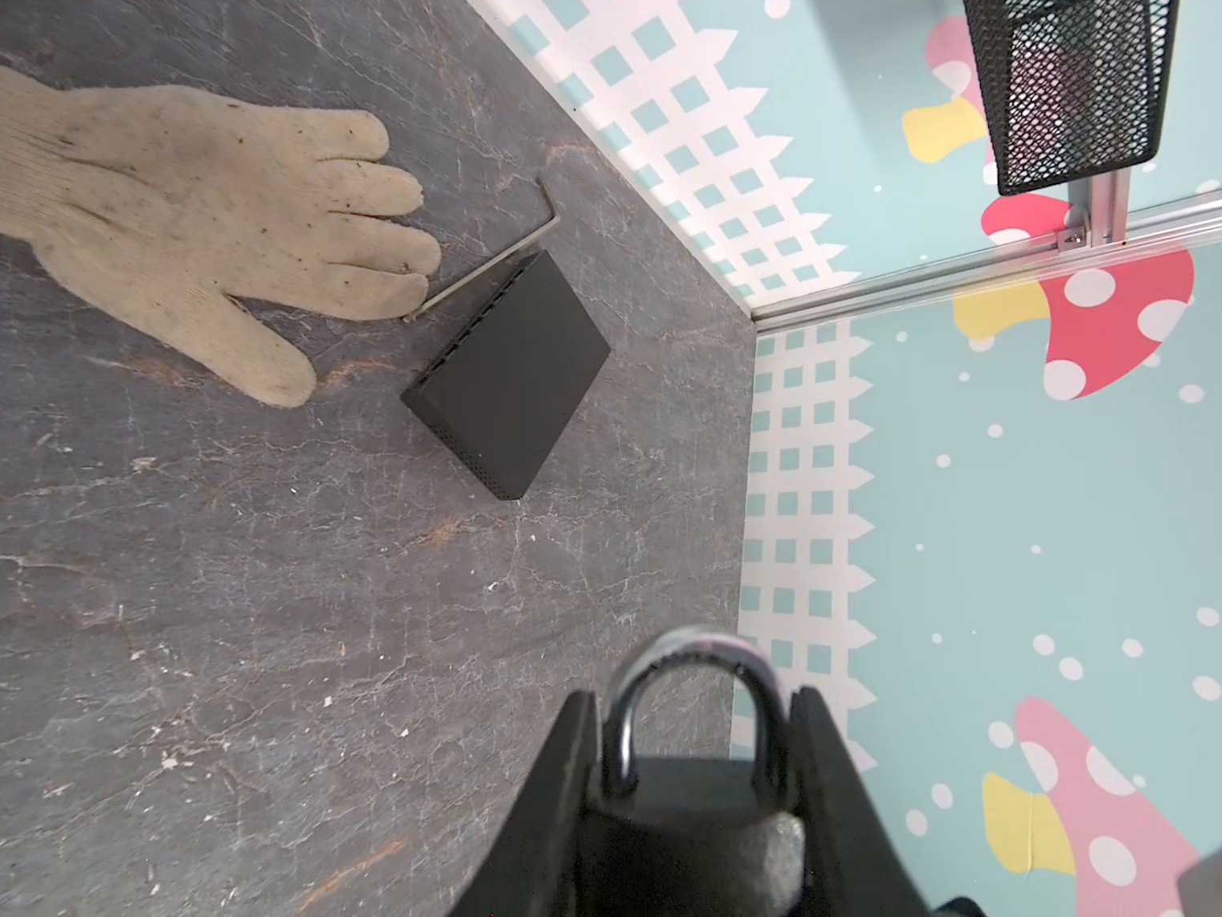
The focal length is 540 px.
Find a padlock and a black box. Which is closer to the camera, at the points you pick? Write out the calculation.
Padlock: pixel (692, 831), depth ≈ 7.1 cm
Black box: pixel (500, 392), depth ≈ 38.0 cm
Comparison: 7.1 < 38.0
Answer: padlock
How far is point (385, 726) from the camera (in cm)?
31.9
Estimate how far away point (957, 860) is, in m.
0.522
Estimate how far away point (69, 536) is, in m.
0.224
